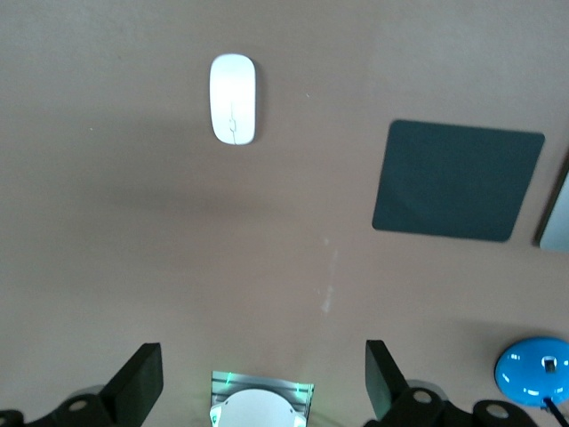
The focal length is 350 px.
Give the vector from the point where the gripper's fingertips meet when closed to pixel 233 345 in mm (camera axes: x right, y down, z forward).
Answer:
(-88, 171, 460)

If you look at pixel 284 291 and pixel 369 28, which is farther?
pixel 284 291

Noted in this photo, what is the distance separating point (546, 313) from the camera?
1.829ft

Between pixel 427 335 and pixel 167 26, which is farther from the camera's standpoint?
pixel 427 335

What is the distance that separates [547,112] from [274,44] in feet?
1.192

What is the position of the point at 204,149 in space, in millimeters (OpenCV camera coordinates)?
(-118, -97, 490)

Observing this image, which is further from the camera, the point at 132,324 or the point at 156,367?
the point at 132,324

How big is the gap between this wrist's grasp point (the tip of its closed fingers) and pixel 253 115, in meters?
0.354

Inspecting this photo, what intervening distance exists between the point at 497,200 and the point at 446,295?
171mm

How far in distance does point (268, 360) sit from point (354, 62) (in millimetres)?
515

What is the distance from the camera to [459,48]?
1.384 feet

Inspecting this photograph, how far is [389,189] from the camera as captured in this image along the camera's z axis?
1.622 feet

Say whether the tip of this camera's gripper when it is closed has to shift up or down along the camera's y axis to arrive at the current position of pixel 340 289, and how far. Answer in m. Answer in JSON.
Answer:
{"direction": "down", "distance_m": 0.056}

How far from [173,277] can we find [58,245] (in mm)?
197

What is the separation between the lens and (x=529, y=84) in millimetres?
432

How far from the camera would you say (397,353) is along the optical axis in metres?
0.608

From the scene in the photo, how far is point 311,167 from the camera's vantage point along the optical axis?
49.1cm

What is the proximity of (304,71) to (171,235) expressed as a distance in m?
0.316

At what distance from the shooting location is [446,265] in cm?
53.5

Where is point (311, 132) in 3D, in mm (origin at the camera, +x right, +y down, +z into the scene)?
(33, -117, 471)

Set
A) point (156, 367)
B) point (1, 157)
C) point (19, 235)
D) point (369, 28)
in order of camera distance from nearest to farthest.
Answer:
point (156, 367), point (369, 28), point (1, 157), point (19, 235)

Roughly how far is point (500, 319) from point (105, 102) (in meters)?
0.697

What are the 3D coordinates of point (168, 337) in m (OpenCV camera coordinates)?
(-0.217, 0.219, 0.626)

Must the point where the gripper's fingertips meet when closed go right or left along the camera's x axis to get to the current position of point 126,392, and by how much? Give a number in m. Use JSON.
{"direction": "left", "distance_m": 0.045}

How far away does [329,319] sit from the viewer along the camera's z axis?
1.932 feet

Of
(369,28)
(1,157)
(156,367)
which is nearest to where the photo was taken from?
(156,367)

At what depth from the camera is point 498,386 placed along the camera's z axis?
0.605 metres
